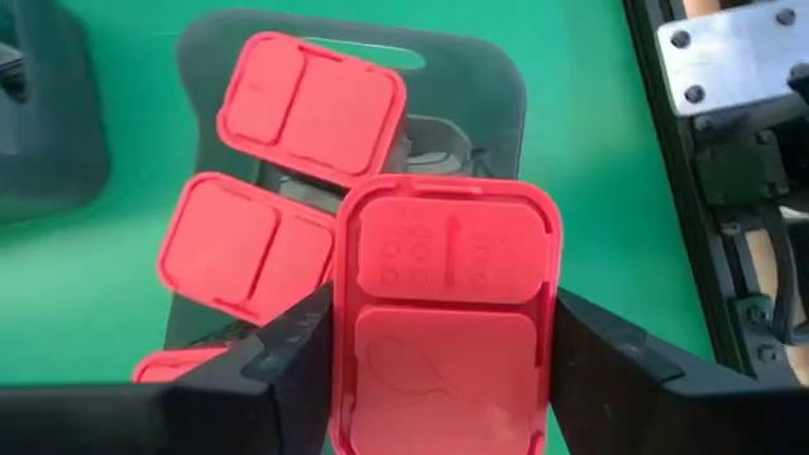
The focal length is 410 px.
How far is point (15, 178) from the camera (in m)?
0.183
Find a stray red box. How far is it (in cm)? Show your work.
Location: (248, 245)
Endpoints: (226, 313), (272, 194)
Apparent span = √((272 - 226)² + (313 - 194)²) = 128 px
True span ≈ 4.8 cm
Depth = focal length × true span / apparent span = 410 × 4.8 / 128 = 15.4 cm
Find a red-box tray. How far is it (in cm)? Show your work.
Location: (312, 106)
Endpoints: (230, 82), (397, 138)
Apparent span = √((397 - 230)² + (138 - 82)²) = 176 px
True span ≈ 6.7 cm
Depth = focal length × true span / apparent span = 410 × 6.7 / 176 = 15.6 cm
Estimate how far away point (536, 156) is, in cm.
24.1
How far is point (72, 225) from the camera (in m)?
0.244
